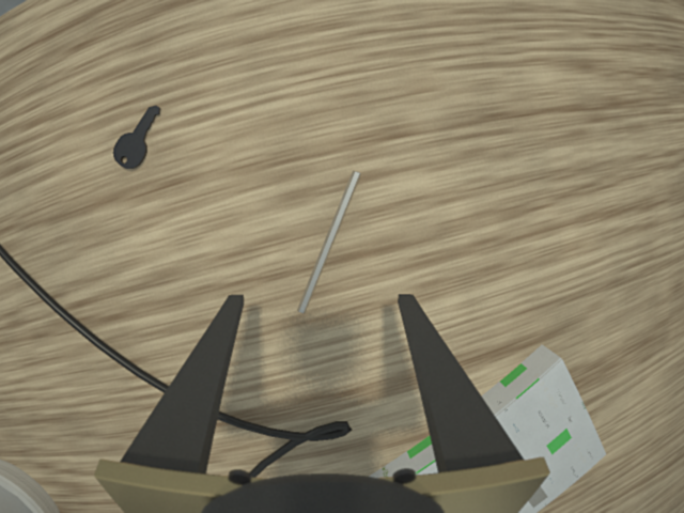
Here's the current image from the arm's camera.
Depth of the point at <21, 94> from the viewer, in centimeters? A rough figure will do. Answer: Approximately 17 centimeters.
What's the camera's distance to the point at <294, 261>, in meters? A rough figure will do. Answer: Its depth is about 0.21 meters.
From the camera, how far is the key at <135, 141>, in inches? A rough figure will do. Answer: Its depth is about 7 inches.
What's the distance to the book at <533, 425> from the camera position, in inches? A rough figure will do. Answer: Maybe 9 inches.
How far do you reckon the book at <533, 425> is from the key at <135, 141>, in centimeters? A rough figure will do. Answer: ~29 centimeters
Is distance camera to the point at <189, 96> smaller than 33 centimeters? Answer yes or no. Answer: yes
